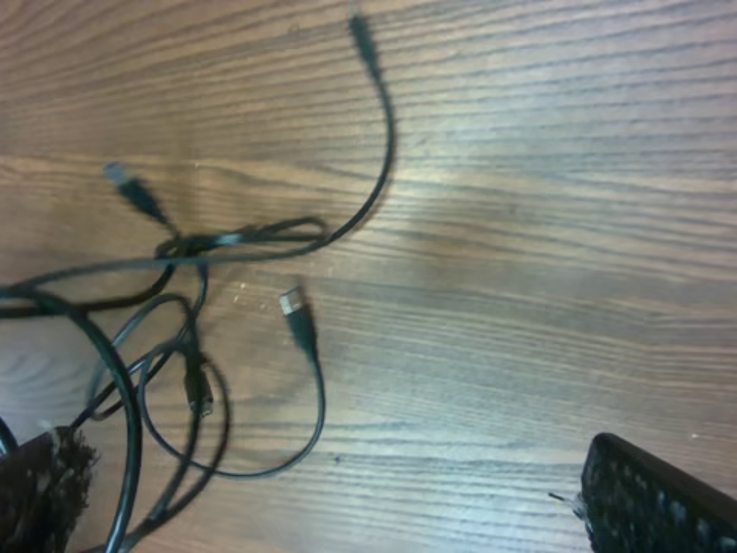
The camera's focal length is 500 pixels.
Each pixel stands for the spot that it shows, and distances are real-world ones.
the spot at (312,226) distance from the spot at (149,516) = 28cm
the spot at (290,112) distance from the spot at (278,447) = 23cm
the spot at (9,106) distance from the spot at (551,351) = 42cm
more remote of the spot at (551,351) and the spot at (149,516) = the spot at (149,516)
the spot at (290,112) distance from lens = 31cm
